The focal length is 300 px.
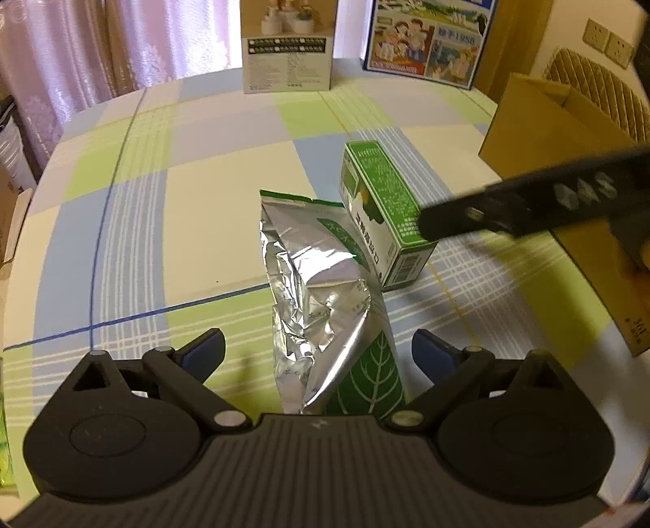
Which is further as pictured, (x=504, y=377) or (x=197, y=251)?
(x=197, y=251)

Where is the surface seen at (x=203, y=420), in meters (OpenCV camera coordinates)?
(-0.027, 0.037, 0.059)

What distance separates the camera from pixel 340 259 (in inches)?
7.51

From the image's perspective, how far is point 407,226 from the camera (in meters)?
0.194

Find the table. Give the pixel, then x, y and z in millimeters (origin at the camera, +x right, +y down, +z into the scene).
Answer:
(203, 228), at (-102, -27, 254)

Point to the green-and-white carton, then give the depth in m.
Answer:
(382, 211), 0.202 m

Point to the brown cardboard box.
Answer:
[540,134]

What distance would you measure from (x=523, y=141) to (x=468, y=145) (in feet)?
0.318

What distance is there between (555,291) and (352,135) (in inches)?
11.50

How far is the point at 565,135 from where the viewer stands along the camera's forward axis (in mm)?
218

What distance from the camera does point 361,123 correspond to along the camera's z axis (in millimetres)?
366

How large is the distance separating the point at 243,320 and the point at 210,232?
3.49 inches

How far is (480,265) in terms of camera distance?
0.826 feet

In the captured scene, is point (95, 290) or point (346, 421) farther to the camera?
point (95, 290)

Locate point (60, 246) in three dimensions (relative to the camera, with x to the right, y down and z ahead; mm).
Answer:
(-268, -13, 229)

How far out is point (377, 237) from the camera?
213 millimetres

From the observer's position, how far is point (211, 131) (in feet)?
1.118

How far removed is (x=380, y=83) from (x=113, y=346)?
52.6 cm

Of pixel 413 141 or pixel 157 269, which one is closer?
pixel 157 269

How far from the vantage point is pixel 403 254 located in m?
0.190

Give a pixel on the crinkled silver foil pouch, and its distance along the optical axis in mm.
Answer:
[321, 309], 178 mm
